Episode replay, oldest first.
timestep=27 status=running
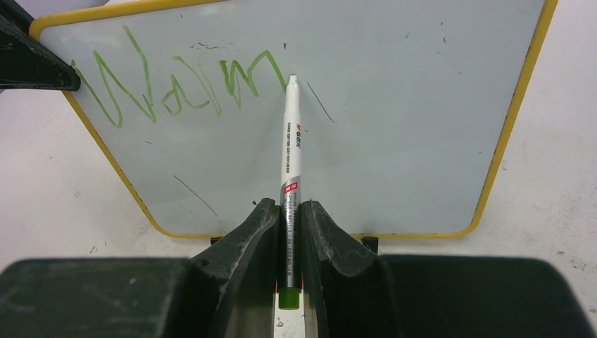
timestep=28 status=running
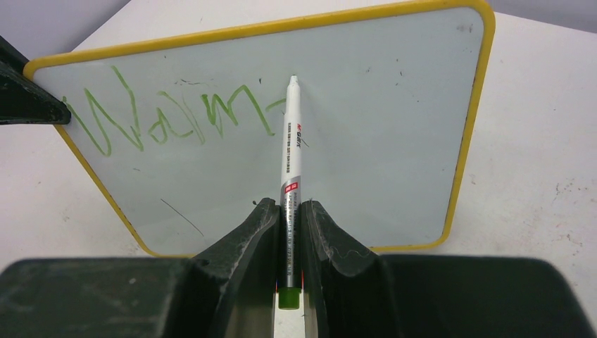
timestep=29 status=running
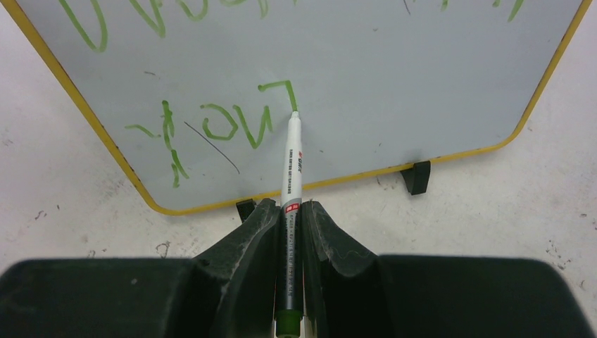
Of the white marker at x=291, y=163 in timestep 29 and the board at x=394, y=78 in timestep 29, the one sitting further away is the board.
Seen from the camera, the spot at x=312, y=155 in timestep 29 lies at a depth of 9 in.
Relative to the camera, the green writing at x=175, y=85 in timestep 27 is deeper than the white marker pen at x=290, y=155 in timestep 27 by 2 in.
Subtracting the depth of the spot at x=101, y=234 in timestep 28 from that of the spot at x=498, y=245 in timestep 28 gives -3 in.
